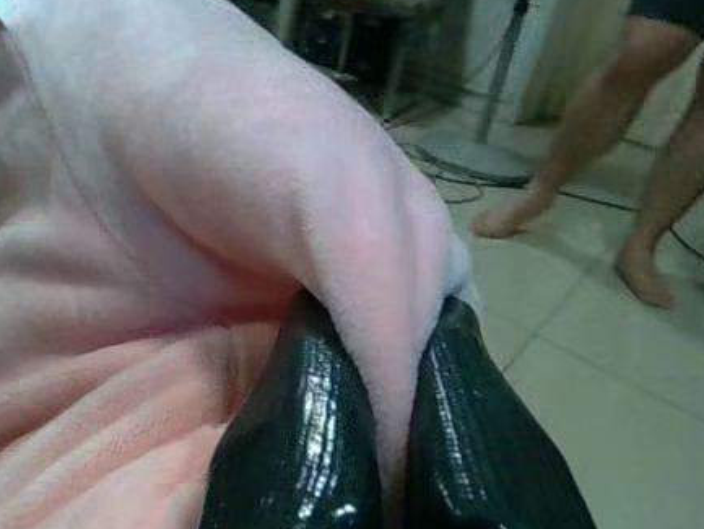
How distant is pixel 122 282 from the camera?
11.9cm

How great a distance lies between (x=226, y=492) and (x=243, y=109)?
58 millimetres

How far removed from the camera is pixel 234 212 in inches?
3.77

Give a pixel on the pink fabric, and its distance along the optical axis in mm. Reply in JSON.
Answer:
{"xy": [143, 235], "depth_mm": 118}

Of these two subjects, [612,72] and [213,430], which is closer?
[213,430]

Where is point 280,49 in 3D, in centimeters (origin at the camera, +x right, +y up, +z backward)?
(-1.5, 4.4, -13.5)

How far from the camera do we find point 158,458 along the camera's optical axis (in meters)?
0.094

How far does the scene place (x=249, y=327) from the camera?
109 mm

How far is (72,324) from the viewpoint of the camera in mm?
123

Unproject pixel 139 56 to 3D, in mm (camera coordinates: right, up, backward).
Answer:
(-42, 41, -128)

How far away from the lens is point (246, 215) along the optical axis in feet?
0.307

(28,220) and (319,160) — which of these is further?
(28,220)

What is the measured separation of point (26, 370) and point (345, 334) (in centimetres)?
8.5

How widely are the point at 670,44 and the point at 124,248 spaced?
1.298m

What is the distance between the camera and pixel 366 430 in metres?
0.066

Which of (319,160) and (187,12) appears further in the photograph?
(187,12)

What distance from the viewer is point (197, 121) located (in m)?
0.104
